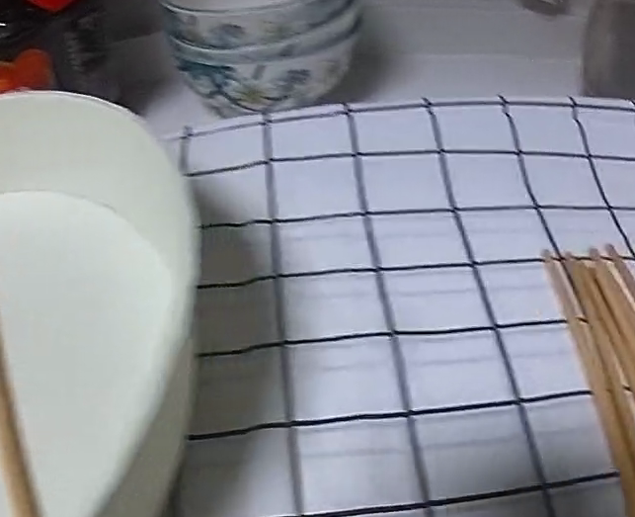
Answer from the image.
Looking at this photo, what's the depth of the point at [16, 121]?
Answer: I'd estimate 27.8 centimeters.
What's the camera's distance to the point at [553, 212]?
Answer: Roughly 31.7 centimeters from the viewpoint.
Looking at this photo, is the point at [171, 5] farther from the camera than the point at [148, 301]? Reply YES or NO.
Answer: YES
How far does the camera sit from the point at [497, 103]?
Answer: 35.2 centimeters.
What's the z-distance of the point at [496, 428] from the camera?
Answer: Maybe 22.7 centimeters.
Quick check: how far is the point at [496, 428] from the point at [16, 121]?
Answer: About 26.9 centimeters.
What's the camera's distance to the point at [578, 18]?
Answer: Roughly 43.3 centimeters from the viewpoint.
